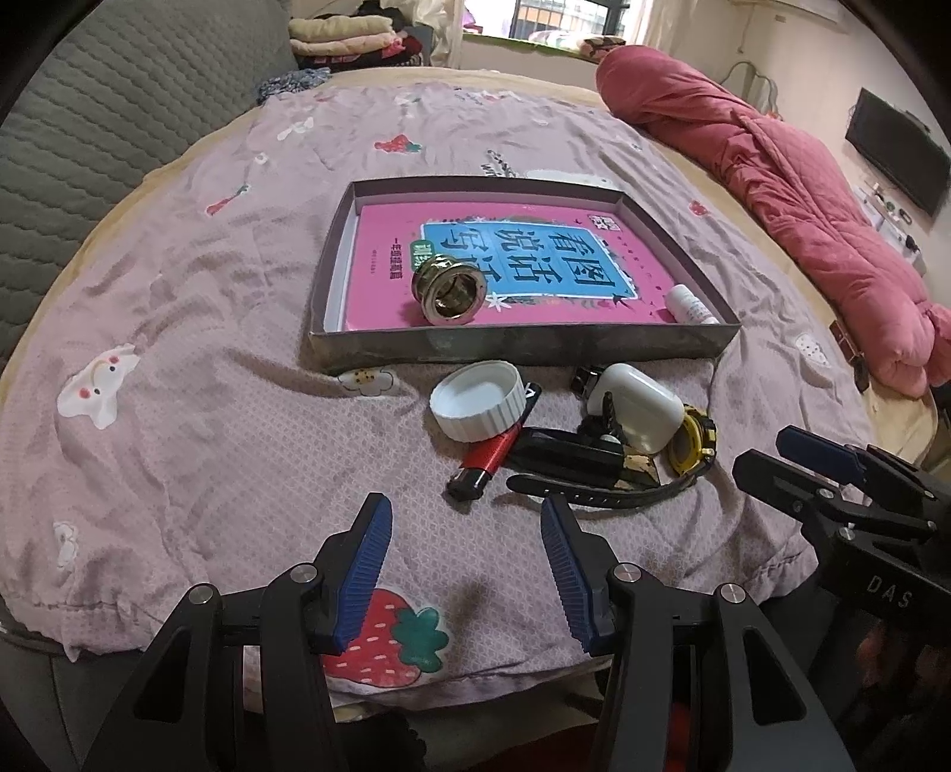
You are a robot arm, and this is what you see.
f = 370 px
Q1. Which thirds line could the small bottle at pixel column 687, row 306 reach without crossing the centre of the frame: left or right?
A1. right

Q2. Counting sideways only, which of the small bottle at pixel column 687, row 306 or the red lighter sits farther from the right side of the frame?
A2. the red lighter

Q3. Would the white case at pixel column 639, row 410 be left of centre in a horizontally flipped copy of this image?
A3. yes

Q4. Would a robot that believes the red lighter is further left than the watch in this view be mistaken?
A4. no

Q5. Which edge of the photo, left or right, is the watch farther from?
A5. left

